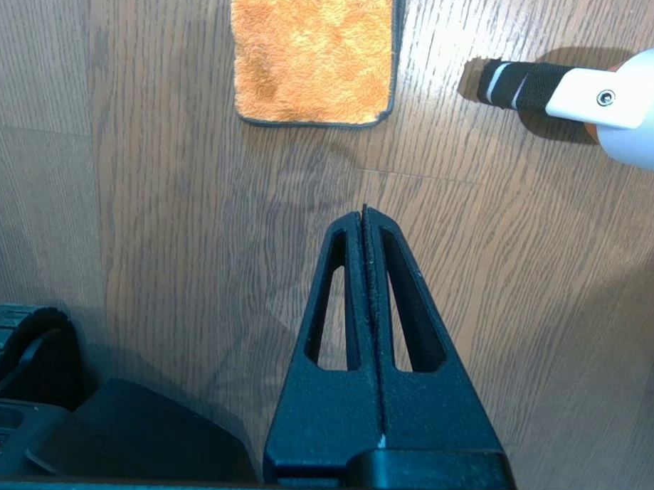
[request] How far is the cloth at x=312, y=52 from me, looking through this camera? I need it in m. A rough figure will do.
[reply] 0.38 meters
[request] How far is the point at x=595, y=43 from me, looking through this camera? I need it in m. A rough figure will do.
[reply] 0.37 meters
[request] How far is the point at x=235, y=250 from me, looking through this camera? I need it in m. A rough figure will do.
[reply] 0.46 meters
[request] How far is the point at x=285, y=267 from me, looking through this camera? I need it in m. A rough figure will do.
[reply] 0.46 meters
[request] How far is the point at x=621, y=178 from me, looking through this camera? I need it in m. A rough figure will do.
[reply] 0.41 meters
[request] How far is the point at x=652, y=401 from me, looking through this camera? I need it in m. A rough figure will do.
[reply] 0.50 meters
